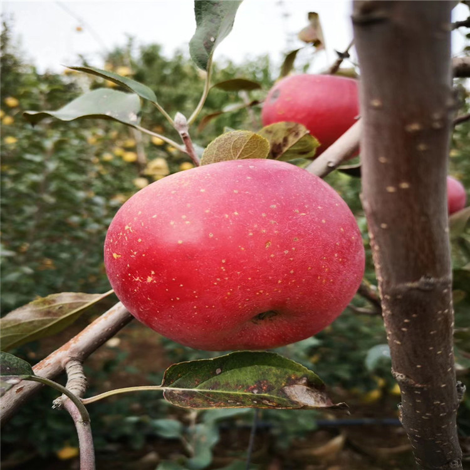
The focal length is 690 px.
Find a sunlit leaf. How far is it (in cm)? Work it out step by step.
Location: (244, 383)
Edge pixels: (163, 380), (343, 405)
Span in the image = √((343 - 163)² + (405 - 380)²) = 182 px
Real span ≈ 5.9 cm
Distance = focal length × real span / span in the image = 690 × 5.9 / 182 = 22.4 cm
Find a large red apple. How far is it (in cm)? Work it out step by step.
Location: (236, 255)
Edge pixels: (104, 259), (362, 251)
Span in the image = √((362 - 104)² + (259 - 251)²) = 258 px
Real span ≈ 8.5 cm
Distance = focal length × real span / span in the image = 690 × 8.5 / 258 = 22.7 cm
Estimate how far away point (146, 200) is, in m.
0.23
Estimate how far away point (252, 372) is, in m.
0.23
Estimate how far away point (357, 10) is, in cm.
15.0
